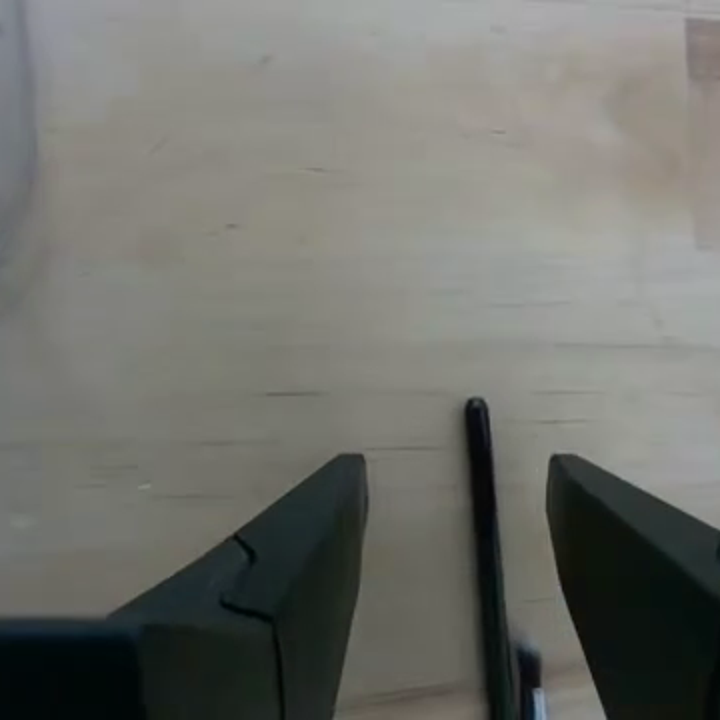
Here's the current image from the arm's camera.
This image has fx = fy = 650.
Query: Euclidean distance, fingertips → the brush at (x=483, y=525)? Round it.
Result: 1 cm.
